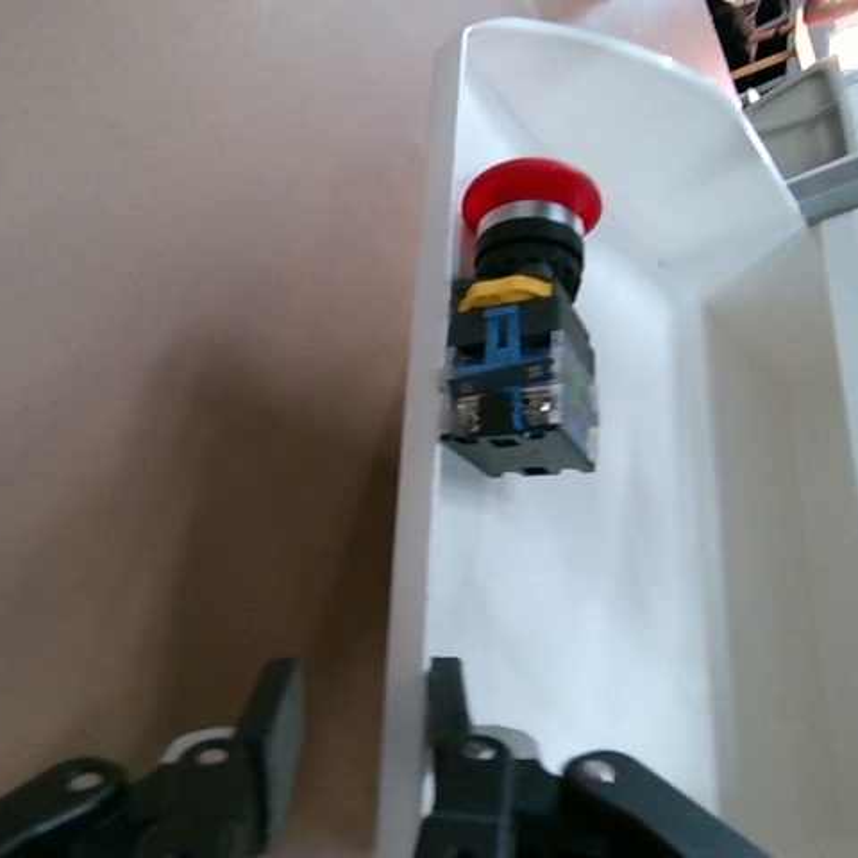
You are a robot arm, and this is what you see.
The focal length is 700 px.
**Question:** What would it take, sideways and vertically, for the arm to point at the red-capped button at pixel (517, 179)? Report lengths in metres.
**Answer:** right by 0.04 m, then up by 0.13 m

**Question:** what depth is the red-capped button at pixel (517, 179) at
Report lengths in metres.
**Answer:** 0.19 m

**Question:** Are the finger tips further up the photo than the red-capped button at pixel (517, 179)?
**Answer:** no

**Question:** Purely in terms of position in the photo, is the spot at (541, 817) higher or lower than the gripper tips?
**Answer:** lower

